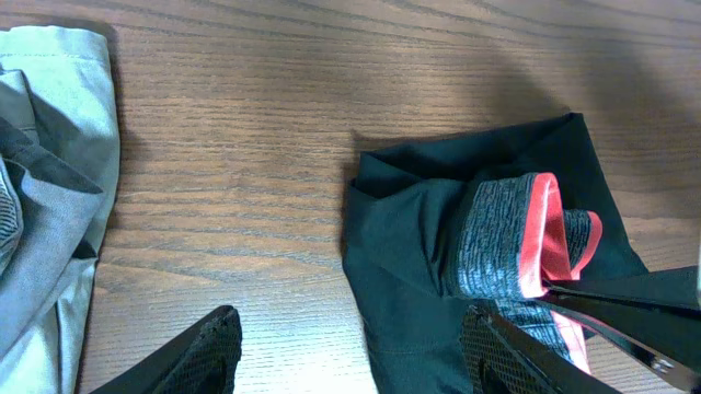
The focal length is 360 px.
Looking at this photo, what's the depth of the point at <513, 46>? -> 32.6 cm.
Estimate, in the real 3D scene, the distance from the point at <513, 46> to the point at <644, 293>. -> 24.5 cm.
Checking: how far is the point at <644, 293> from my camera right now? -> 16.6 cm.
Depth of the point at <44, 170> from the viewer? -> 20.0 cm.
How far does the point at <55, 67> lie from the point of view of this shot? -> 23.1 cm.
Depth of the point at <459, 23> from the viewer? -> 31.7 cm.
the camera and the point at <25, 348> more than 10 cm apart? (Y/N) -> Y.
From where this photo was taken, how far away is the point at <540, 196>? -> 21.2 cm.
